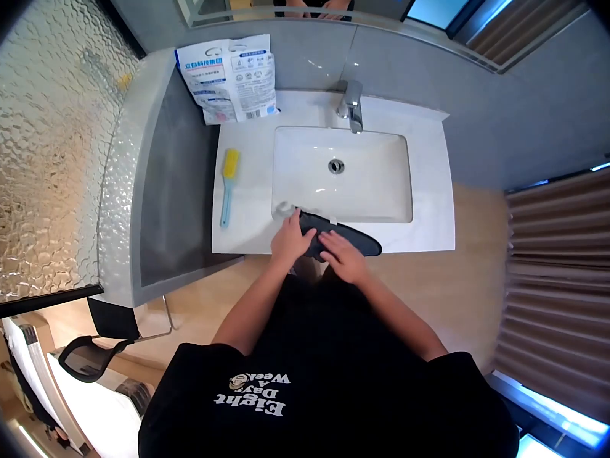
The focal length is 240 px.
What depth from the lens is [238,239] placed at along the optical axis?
2.139 ft

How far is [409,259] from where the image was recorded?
4.944 ft

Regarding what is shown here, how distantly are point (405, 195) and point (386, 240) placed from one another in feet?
0.577

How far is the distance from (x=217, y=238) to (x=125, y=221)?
278 millimetres

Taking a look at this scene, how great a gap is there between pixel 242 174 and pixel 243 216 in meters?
0.122

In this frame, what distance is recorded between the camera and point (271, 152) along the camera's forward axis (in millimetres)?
678

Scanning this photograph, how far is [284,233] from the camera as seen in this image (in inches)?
22.97

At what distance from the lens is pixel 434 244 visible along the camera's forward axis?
2.281 ft

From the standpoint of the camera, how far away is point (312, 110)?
689 mm

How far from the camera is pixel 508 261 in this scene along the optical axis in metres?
1.566

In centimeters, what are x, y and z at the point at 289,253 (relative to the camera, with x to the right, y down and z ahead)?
(-3.6, 5.6, 53.2)

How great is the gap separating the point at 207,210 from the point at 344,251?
0.513 m

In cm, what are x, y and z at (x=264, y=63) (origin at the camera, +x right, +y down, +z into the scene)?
(-10.1, -40.3, 46.6)

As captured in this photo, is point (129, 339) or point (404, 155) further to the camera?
point (129, 339)

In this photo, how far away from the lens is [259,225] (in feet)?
2.158

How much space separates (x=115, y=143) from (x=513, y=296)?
108.11 inches

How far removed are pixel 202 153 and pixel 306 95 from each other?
0.404 meters

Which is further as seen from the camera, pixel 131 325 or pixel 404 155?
pixel 131 325

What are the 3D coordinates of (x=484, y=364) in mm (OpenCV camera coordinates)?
(1819, 1377, 1564)

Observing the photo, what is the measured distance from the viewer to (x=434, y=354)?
322 mm
